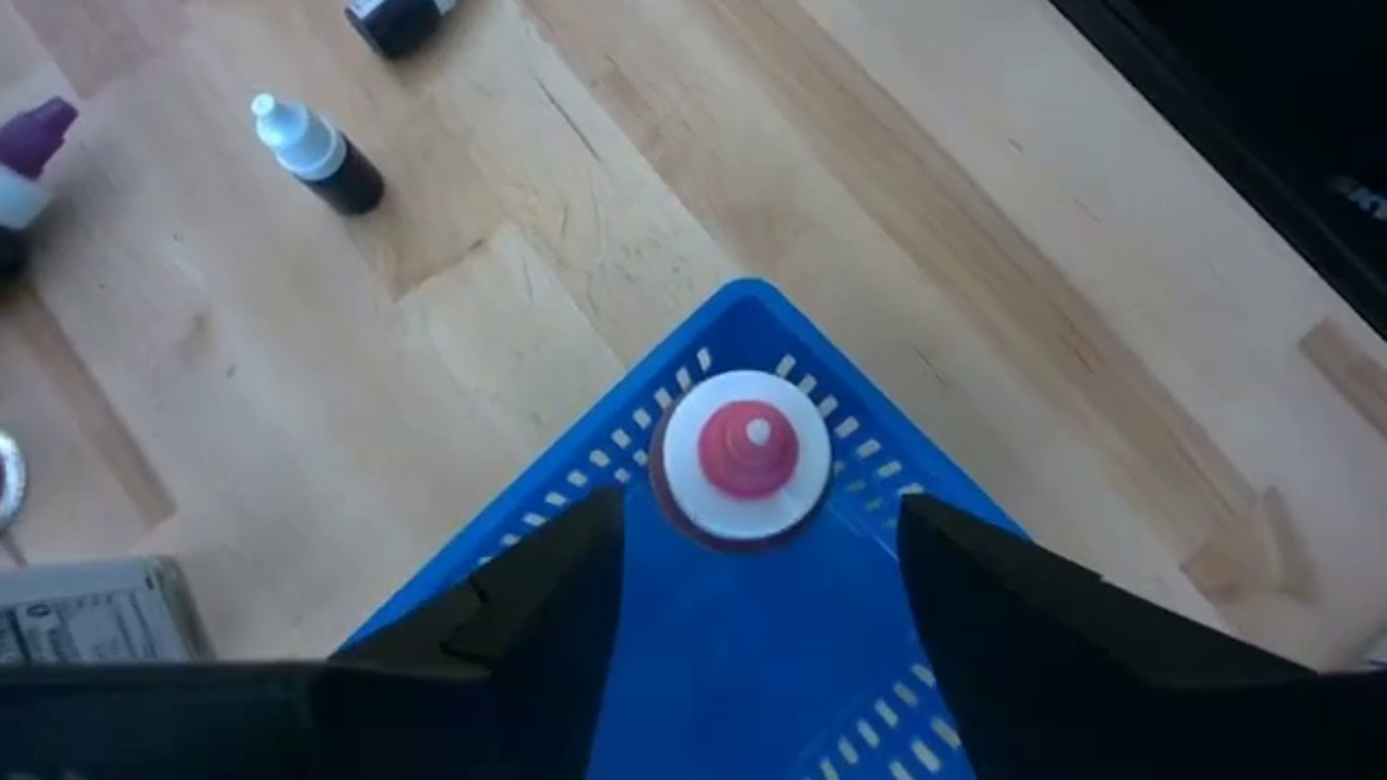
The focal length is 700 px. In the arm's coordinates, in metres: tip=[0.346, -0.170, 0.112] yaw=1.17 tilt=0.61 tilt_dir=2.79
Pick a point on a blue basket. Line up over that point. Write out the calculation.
Blue basket: at (510, 521)
Where the gripper would land: (764, 519)
Gap right in the picture ≈ -0.053 m
Gap up in the picture ≈ 0.004 m
Picture right, in the arm's axes = (cos(yaw), sin(yaw)) = (cos(1.17), sin(1.17)) = (0.390, 0.921)
Picture up, in the arm's axes = (-sin(yaw), cos(yaw)) = (-0.921, 0.390)
Move = gap right * picture right + gap up * picture up = -0.053 * (0.390, 0.921) + 0.004 * (-0.921, 0.390) = (-0.024, -0.047) m
Goal = tip + move = (0.346, -0.170) + (-0.024, -0.047) = (0.322, -0.217) m
Distance to move = sqrt((-0.024)^2 + (-0.047)^2) = 0.053 m
Lined up before the move (within 0.02 m)? 0.053 >= 0.02, so no
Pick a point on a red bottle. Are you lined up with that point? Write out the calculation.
Red bottle: at (744, 453)
Where the gripper would land: (764, 519)
Gap right in the picture ≈ -0.004 m
Gap up in the picture ≈ 0.009 m
Picture right, in the arm's axes = (cos(yaw), sin(yaw)) = (cos(1.17), sin(1.17)) = (0.390, 0.921)
Picture up, in the arm's axes = (-sin(yaw), cos(yaw)) = (-0.921, 0.390)
Move = gap right * picture right + gap up * picture up = -0.004 * (0.390, 0.921) + 0.009 * (-0.921, 0.390) = (-0.010, 0.000) m
Goal = tip + move = (0.346, -0.170) + (-0.010, 0.000) = (0.336, -0.170) m
Distance to move = sqrt((-0.010)^2 + 0.000^2) = 0.010 m
Lined up (within 0.02 m)? 0.010 < 0.02, so yes
